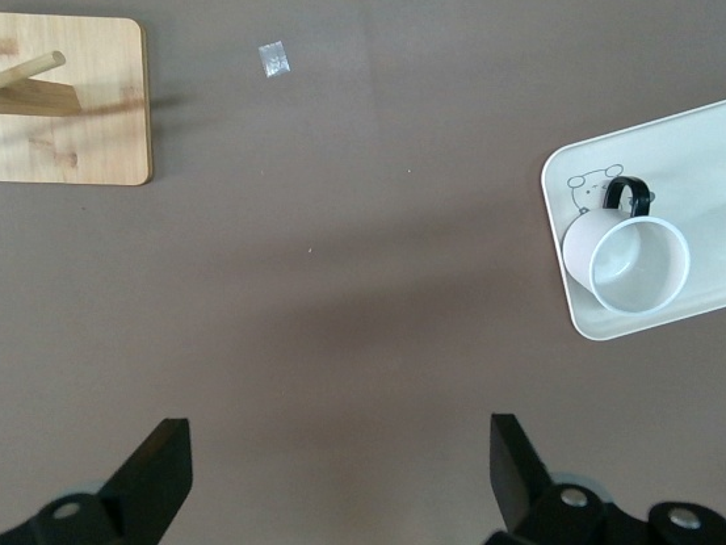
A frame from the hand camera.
Taking x to grow rightward, would the offset dx = x_centre - x_object for the black handle be positive or negative?
Answer:
negative
Panning which way, left or right, would be sensible if you want the black handle centred in the shot?
Answer:
right
